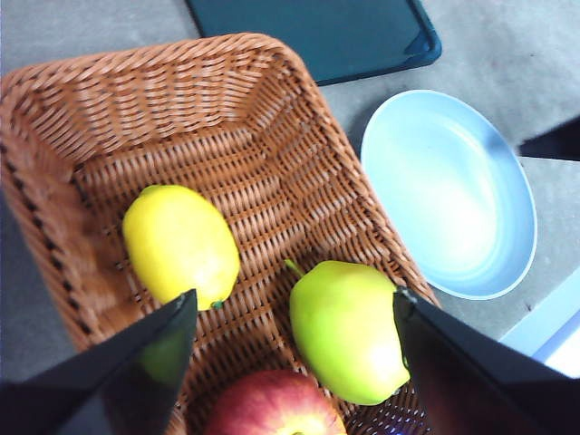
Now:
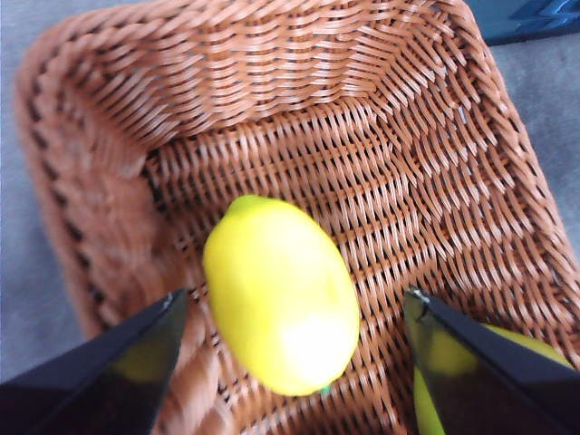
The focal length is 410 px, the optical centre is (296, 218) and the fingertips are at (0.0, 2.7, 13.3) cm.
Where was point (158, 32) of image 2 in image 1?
[78, 77]
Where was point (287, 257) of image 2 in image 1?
[182, 218]
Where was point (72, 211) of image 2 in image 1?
[27, 191]
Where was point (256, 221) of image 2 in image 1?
[159, 197]
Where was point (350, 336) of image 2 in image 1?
[233, 272]
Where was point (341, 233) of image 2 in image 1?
[231, 216]
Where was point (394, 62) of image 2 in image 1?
[256, 95]
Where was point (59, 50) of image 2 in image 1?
[10, 91]
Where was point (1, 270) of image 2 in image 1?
out of view
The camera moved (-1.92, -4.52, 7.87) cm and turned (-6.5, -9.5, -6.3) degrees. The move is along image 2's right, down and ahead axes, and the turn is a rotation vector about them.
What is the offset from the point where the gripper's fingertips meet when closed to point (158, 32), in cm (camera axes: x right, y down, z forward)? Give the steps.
In image 1: (78, 77)
Lens distortion: small
Corrected for the turn = (78, 77) rotated by (6.5, 9.5, 6.3) degrees = (169, 15)
Disparity in y = 15 − 32 = -17 px
Pixels from centre = 15 − 218 = -203 px
Depth = (focal length × move down − pixels from centre × move ahead) / disparity = (410 × (-4.52) − (-203) × 7.87) / (-17) = (-1853.2 − (-1597.61)) / (-17) = -255.59 / (-17) = 15.0 cm
Right of the camera = (x − centre x) × depth / focal length = (158 − 296) × 15.0 / 410 = -5.0 cm
Down from the camera = (y − centre y) × depth / focal length = (32 − 218) × 15.0 / 410 = -6.8 cm
Offset = (right, down, depth) − fingertips = (-5.0, -6.8, 15.0) − (0.0, 2.7, 13.3) = (-5.0, -9.5, 1.7) cm
Is that point where the fingertips would close? no
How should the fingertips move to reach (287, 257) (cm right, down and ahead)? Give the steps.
In image 1: (182, 218)
Lens distortion: small
Corrected for the turn = (182, 218) rotated by (6.5, 9.5, 6.3) degrees = (255, 163)
Disparity in y = 163 − 257 = -94 px
Pixels from centre = 163 − 218 = -55 px
Depth = (focal length × move down − pixels from centre × move ahead) / disparity = (410 × (-4.52) − (-55) × 7.87) / (-94) = (-1853.2 − (-432.85)) / (-94) = -1420.35 / (-94) = 15.1 cm
Right of the camera = (x − centre x) × depth / focal length = (287 − 296) × 15.1 / 410 = -0.3 cm
Down from the camera = (y − centre y) × depth / focal length = (257 − 218) × 15.1 / 410 = 1.4 cm
Offset = (right, down, depth) − fingertips = (-0.3, 1.4, 15.1) − (0.0, 2.7, 13.3) = (-0.3, -1.3, 1.8) cm
Is that point where the fingertips would close? no
